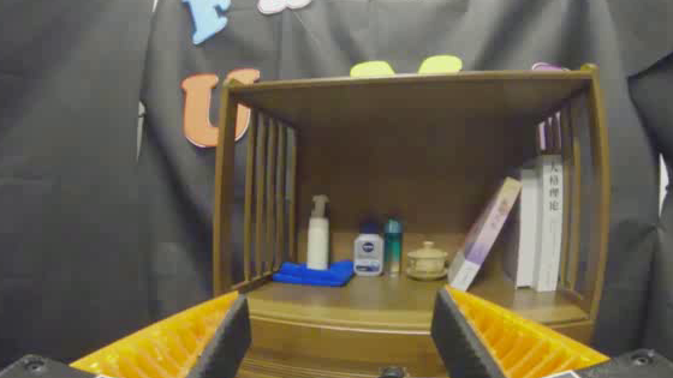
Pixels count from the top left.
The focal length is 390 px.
Query: Depth of the brown wooden cabinet @ (403, 281) from the viewer (centimeters)? Number only.
Result: 75.3
Query: Out of the point at (262, 370) and the folded blue cloth @ (308, 276), which one is the farther away?
Result: folded blue cloth @ (308, 276)
Query: What is the depth separation between the point at (42, 46) and the point at (438, 16), the farther of the two (centimeters)? Number only.
Result: 35.7
